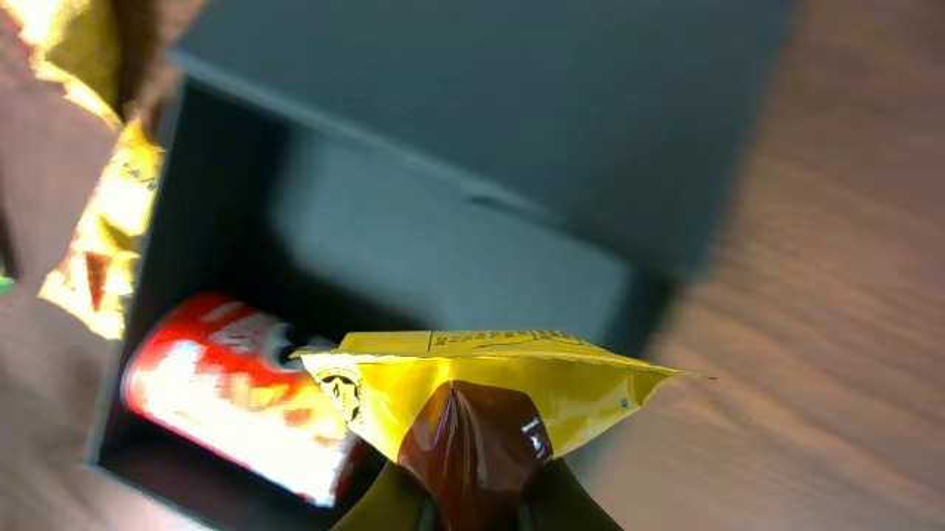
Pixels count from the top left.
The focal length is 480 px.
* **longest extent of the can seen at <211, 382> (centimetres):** 10.3
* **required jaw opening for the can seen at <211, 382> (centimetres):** 6.6
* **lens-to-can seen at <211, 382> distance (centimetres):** 21.2
